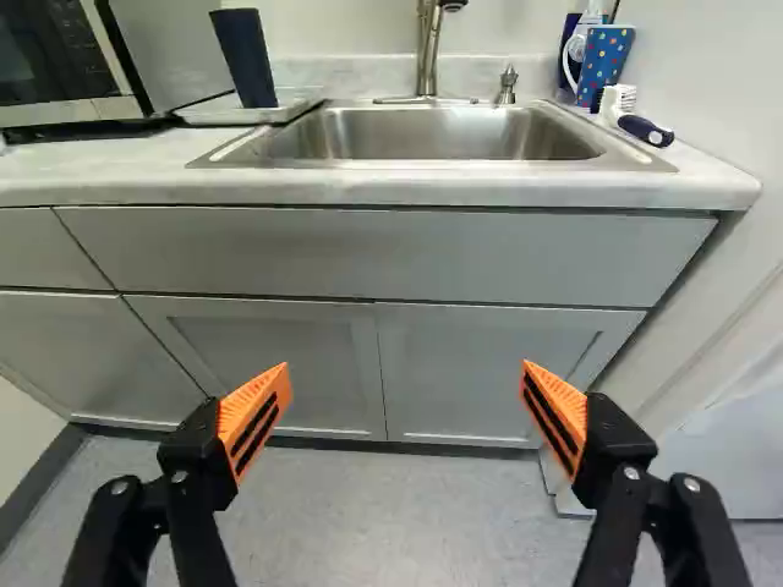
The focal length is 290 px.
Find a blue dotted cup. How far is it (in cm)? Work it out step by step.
Position in the image: (606, 62)
Edges: (583, 61), (622, 69)
Size in pixels = sqrt((622 - 583)^2 + (69 - 61)^2) = 40 px
Real size ≈ 8.0 cm
Depth = focal length * real size / size in pixels = 290 * 8.0 / 40 = 58.0 cm
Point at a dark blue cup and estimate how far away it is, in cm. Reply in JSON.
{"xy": [247, 59], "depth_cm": 55.4}
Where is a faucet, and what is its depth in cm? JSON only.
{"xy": [431, 42], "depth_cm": 65.2}
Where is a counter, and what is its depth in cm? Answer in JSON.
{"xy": [404, 186], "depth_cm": 36.1}
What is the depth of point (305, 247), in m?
0.425
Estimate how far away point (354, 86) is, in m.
0.784
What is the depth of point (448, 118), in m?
0.710
